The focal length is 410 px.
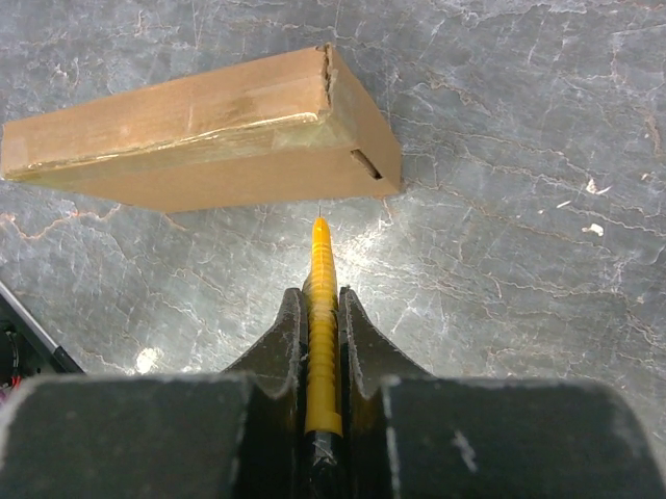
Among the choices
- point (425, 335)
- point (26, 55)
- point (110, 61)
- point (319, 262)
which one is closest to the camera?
point (319, 262)

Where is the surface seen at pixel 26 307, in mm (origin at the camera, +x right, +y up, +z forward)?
(-320, -60, 422)

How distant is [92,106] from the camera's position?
8.03 inches

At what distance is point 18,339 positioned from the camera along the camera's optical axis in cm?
40.6

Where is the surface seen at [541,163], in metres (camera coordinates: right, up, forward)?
(0.129, 0.053, 0.248)

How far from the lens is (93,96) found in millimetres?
386

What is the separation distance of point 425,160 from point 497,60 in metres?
0.08

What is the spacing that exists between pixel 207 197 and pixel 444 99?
17.4 centimetres

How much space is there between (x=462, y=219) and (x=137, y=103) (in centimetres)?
19.8

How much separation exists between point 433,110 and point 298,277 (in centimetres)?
15.1

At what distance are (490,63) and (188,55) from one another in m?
0.24

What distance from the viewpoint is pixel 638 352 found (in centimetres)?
23.0

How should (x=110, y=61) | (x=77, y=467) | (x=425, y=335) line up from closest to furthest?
(x=77, y=467), (x=425, y=335), (x=110, y=61)

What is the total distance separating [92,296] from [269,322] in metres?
0.19

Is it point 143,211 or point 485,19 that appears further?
point 143,211

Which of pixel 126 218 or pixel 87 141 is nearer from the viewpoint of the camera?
pixel 87 141

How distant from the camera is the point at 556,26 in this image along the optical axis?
244 millimetres

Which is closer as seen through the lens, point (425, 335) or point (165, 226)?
point (425, 335)

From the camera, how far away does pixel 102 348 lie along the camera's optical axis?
1.253 feet

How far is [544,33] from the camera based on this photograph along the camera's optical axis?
0.809 feet

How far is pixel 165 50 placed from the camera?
0.35 meters

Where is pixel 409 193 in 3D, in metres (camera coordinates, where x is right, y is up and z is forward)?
(0.053, 0.038, 0.277)

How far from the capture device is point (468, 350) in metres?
0.26
